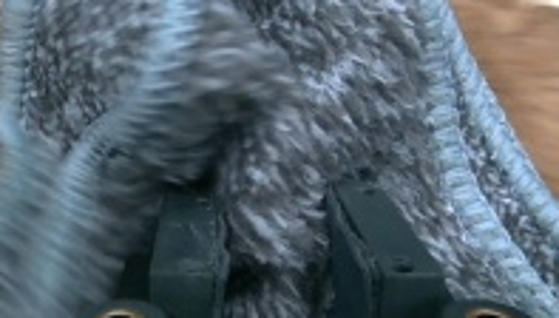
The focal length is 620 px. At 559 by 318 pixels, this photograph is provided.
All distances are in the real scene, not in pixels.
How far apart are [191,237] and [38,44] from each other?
0.045m

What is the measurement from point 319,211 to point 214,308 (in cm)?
2.8

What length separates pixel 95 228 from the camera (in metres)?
0.093

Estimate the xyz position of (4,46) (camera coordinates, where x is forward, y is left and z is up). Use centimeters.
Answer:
(10.3, 4.8, 2.0)

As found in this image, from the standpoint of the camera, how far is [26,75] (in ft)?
0.333

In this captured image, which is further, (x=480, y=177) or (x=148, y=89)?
(x=480, y=177)

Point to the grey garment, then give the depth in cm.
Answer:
[268,100], 9.6 cm

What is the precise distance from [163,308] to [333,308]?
0.089ft

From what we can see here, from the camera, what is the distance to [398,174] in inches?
4.51

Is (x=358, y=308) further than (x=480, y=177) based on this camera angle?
No

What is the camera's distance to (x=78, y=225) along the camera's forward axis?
0.093m

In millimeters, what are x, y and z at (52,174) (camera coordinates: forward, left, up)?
(97, 37, -3)

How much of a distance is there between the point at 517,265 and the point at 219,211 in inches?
2.60

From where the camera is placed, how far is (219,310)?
0.262 ft

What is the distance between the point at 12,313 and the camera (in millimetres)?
96

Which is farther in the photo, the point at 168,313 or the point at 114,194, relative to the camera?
the point at 114,194

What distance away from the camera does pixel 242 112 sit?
0.313 ft

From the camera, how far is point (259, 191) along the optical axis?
93 mm
